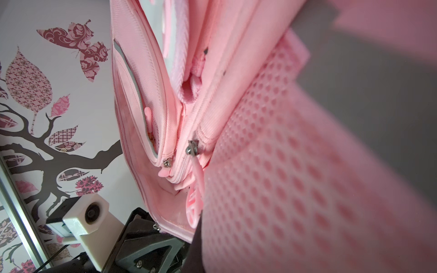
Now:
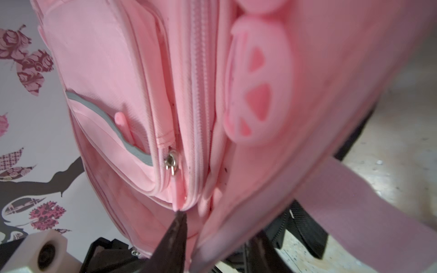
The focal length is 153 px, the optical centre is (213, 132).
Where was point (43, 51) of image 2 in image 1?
[101, 43]
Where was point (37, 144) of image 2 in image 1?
[88, 124]
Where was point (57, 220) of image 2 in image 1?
[95, 193]
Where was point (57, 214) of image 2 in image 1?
[96, 188]
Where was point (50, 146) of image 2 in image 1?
[97, 128]
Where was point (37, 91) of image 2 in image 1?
[93, 77]
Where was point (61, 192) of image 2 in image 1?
[101, 169]
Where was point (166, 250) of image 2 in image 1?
on the gripper
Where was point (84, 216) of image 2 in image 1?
[116, 194]
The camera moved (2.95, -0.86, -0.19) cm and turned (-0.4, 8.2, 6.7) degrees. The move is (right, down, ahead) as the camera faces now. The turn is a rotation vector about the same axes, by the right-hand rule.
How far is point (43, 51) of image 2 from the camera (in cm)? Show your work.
In image 1: (101, 43)
Lens distortion: small, but non-square pixels can throw off triangulation
Depth by eye ≈ 46.3 cm
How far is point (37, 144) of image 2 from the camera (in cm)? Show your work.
In image 1: (88, 124)
Lens distortion: small
Corrected for the turn = (88, 124) rotated by (0.4, -8.2, -6.7) degrees = (46, 140)
Parallax in x = 46 − 37 = 9 px, too small to triangulate
Depth by eye ≈ 46.8 cm
